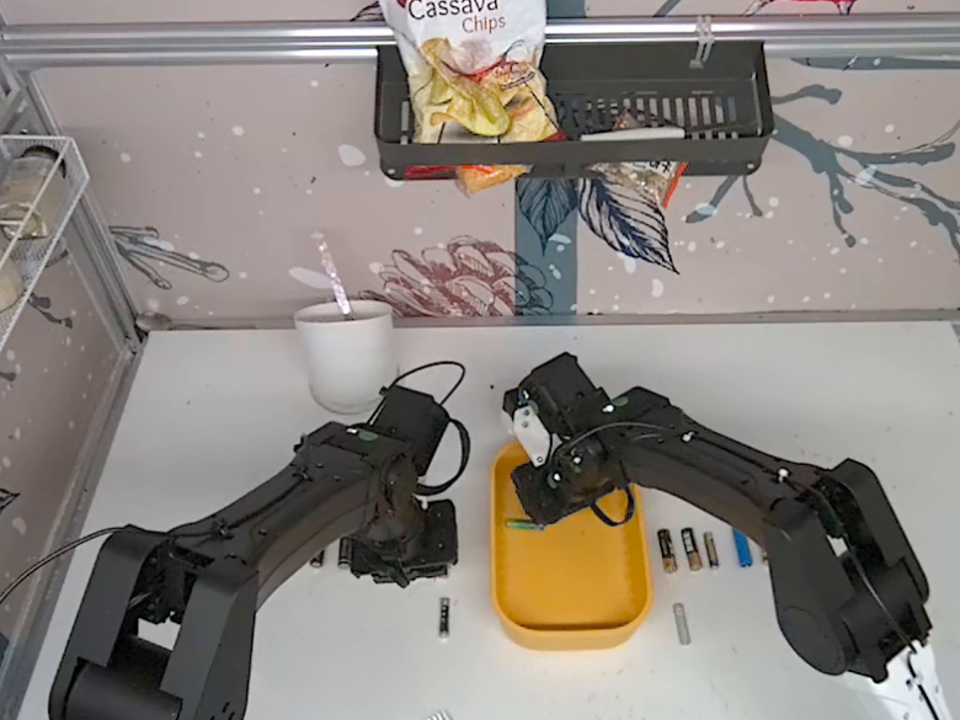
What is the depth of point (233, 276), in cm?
123.4
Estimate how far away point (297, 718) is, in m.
0.880
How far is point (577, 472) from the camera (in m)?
0.797
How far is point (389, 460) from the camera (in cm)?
69.4
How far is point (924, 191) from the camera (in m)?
1.167
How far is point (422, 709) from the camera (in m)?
0.883
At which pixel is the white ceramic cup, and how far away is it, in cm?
(347, 357), 108.2 cm
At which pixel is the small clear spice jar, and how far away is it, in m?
(32, 179), 0.884 m
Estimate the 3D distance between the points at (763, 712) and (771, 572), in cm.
33.4
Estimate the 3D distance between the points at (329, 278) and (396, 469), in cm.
47.9
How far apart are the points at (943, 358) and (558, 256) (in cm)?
53.8
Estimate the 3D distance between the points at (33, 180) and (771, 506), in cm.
76.0
